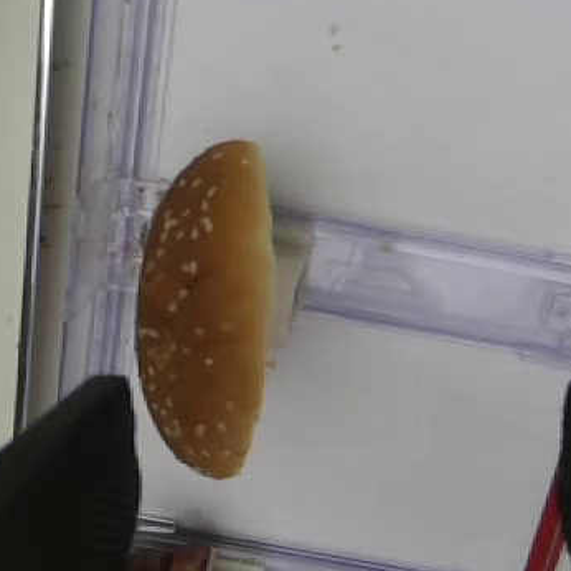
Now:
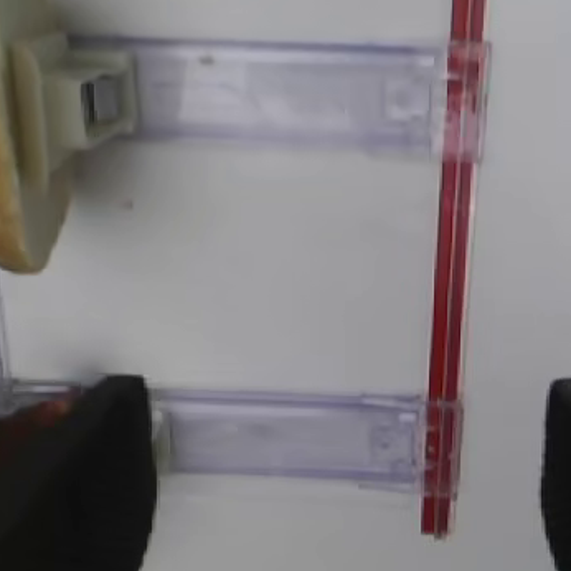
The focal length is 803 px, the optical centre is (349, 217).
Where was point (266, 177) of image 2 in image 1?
[415, 362]
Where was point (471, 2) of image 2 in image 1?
out of view
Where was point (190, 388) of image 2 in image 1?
[291, 545]
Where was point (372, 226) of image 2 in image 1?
[507, 423]
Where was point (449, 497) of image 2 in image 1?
out of view
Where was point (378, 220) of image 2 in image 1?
[515, 417]
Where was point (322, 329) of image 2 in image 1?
[435, 508]
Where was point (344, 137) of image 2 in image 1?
[500, 338]
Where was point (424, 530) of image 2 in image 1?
out of view
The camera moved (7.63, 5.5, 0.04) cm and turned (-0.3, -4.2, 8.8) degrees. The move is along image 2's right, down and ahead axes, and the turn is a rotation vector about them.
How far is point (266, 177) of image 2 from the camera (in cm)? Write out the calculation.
In image 1: (415, 362)
Lens distortion: small
Without the rotation = (415, 362) rotated by (0.3, 4.2, -8.8) degrees = (496, 343)
Disparity in x = 496 - 266 = 230 px
Pixels from centre = 496 - 349 = 147 px
Depth = (focal length × move right - pixels from centre × move ahead) / disparity = (803 × 7.63 - 147 × 0.04) / 230 = (6126.89 - 5.88) / 230 = 6121.01 / 230 = 26.6 cm
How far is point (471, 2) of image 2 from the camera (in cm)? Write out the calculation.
In image 1: out of view, so can't triangulate
Depth by eye ≈ 24.6 cm
